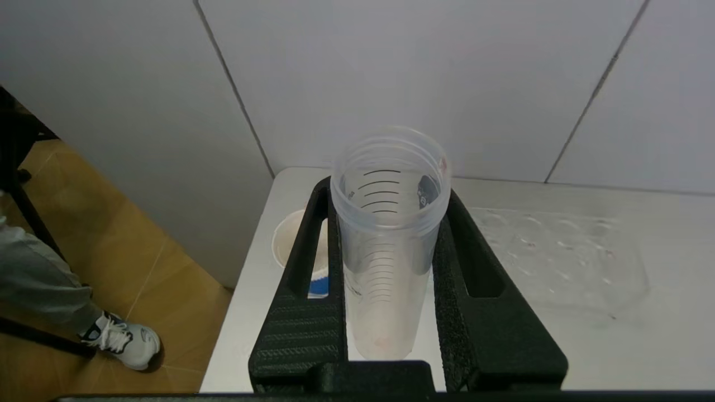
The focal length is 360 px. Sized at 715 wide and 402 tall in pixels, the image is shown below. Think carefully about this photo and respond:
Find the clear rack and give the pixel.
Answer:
(558,257)

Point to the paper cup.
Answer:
(290, 245)

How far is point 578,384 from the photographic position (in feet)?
1.20

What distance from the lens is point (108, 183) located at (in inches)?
66.61

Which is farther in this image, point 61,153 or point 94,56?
point 61,153

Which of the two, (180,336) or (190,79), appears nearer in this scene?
(190,79)

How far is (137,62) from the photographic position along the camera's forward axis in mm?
454

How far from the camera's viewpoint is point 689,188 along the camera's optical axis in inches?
18.02

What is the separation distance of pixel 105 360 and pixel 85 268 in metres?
0.43

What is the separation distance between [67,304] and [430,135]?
3.866ft

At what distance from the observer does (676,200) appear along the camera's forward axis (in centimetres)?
47.8

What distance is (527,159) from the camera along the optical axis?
0.47m

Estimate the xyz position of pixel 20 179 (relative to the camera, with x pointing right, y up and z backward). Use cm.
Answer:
(-164.6, 9.3, -176.5)

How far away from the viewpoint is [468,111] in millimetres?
419

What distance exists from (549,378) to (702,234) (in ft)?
1.83

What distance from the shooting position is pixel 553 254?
439 mm

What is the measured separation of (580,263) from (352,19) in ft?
1.25

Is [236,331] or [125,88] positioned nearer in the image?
[236,331]

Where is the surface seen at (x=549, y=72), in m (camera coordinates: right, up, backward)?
(0.198, 0.127, -0.361)
